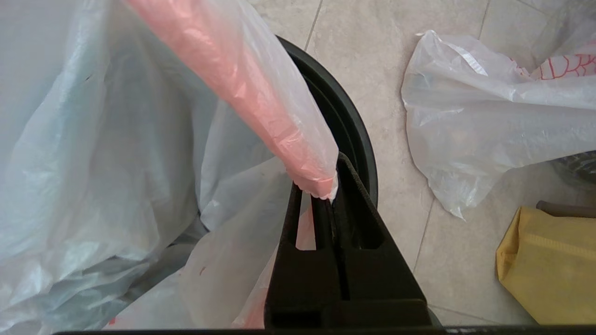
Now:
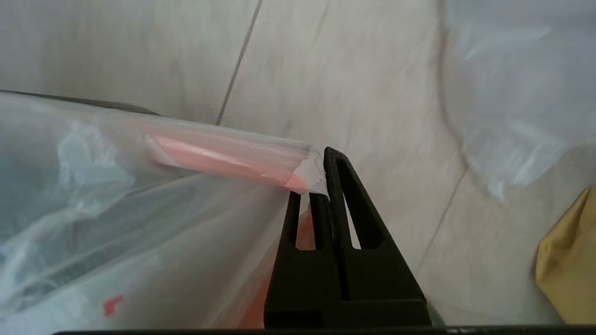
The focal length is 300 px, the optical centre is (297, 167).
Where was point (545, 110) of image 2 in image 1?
[469, 153]
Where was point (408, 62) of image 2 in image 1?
[385, 130]
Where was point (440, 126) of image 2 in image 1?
[412, 170]
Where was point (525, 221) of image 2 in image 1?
[482, 235]
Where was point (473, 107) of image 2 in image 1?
[429, 156]
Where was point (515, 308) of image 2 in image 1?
[490, 307]
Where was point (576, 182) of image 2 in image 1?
[510, 203]
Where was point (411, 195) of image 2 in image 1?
[399, 220]
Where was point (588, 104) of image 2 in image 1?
[489, 148]
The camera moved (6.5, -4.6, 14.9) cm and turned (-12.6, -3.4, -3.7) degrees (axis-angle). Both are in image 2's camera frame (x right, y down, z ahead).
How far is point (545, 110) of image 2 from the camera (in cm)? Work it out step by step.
Same point in image 1: (469, 153)
Lens distortion: small
Without the rotation = (469, 153) rotated by (12.6, 3.4, 3.7) degrees = (502, 96)
Disparity in x = 502 - 545 = -43 px
Pixels from centre = 502 - 297 = 205 px
Depth = (focal length * move right - pixels from centre * move ahead) / disparity = (300 * 6.5 - 205 * 14.9) / (-43) = (1950 - 3054.5) / (-43) = -1104.5 / (-43) = 25.7 cm
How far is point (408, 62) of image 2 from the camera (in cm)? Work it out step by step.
Same point in image 1: (385, 130)
Lens distortion: small
Without the rotation = (385, 130) rotated by (12.6, 3.4, 3.7) degrees = (415, 65)
Disparity in x = 415 - 408 = 7 px, too small to triangulate
Depth by eye ≈ 33.2 cm
